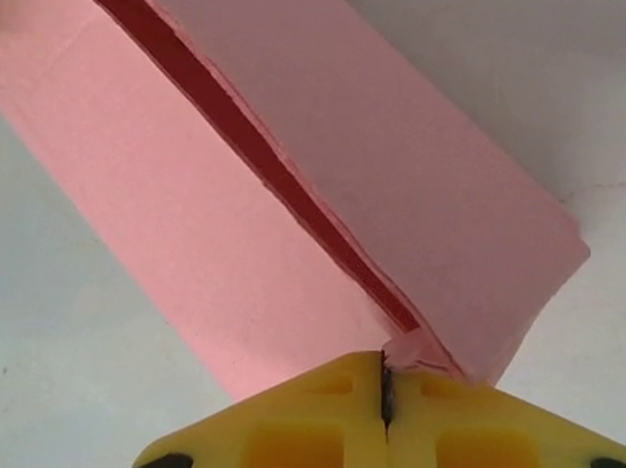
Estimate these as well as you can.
Lining the jaws up with the box at x=193, y=163 requires a translation of 3.7 cm to the left and 1.9 cm up.
The box at x=193, y=163 has a depth from the camera of 11.8 cm.
